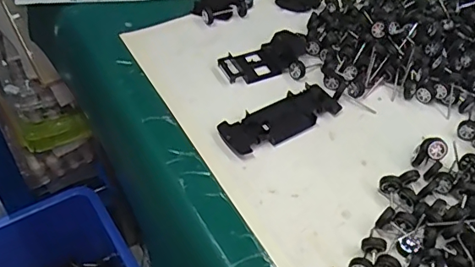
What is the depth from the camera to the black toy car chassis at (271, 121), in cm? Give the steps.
Edges: (226, 145), (335, 97)
Real span parallel to the image plane ~ 11.7 cm
Span in the image = sqrt((335 - 226)**2 + (145 - 97)**2) = 119 px
Focal length ~ 500 px
Depth = focal length * real span / span in the image = 500 * 11.7 / 119 = 49.2 cm
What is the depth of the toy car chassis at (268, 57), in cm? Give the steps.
Edges: (217, 61), (307, 53)
Real span parallel to the image plane ~ 10.0 cm
Span in the image = sqrt((307 - 217)**2 + (61 - 53)**2) = 90 px
Depth = focal length * real span / span in the image = 500 * 10.0 / 90 = 55.6 cm
